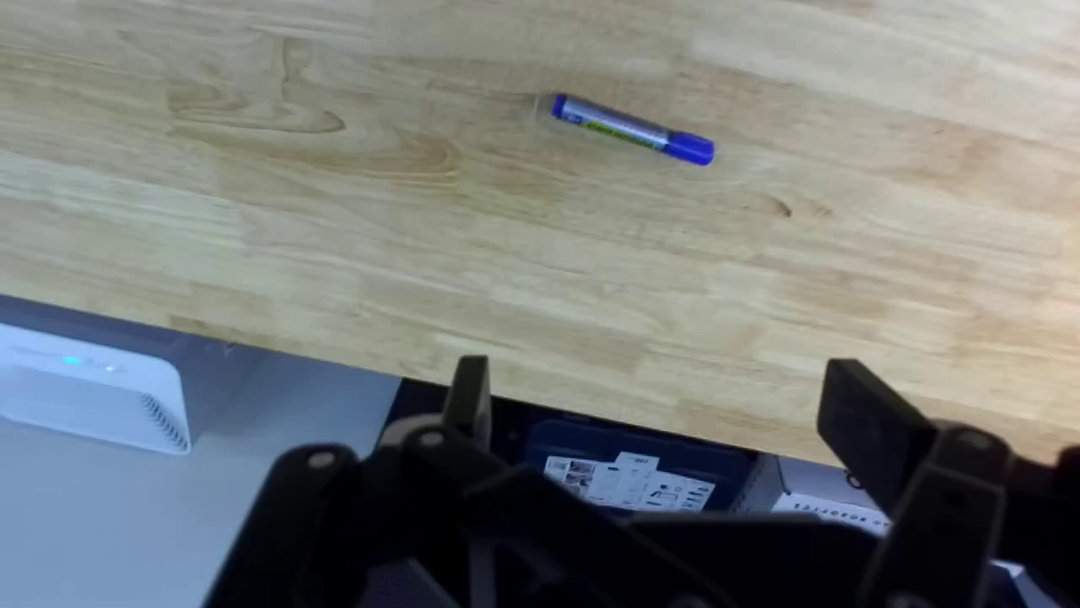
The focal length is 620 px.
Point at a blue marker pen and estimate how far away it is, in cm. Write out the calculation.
Position in the image: (692, 149)
Edges: (552, 104), (713, 155)
Size in pixels = √((713 − 552)² + (155 − 104)²) = 169 px
True size ≈ 12.8 cm
Distance from the camera = focal length × true size ÷ size in pixels = 620 × 12.8 ÷ 169 = 47.0 cm
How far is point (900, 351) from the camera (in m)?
0.581
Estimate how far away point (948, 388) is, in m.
0.601
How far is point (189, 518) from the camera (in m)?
0.976
